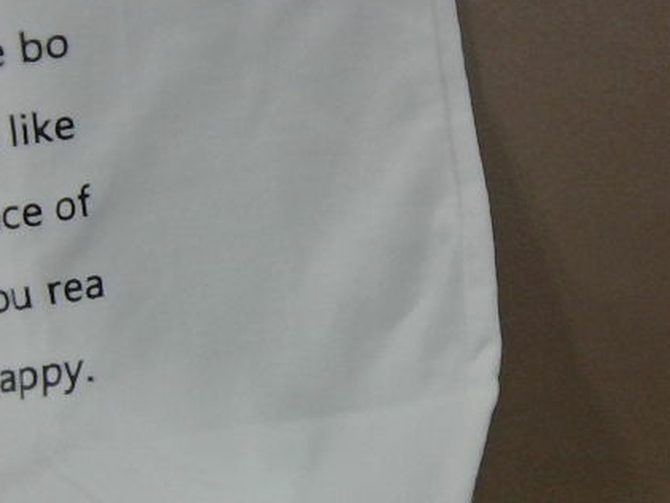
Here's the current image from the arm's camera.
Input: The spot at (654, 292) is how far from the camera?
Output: 18.5 cm.
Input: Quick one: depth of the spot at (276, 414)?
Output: 19.7 cm.
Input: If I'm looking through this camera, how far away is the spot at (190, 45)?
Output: 20.2 cm.
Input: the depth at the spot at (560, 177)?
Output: 18.9 cm.
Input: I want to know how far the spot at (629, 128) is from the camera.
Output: 18.7 cm.
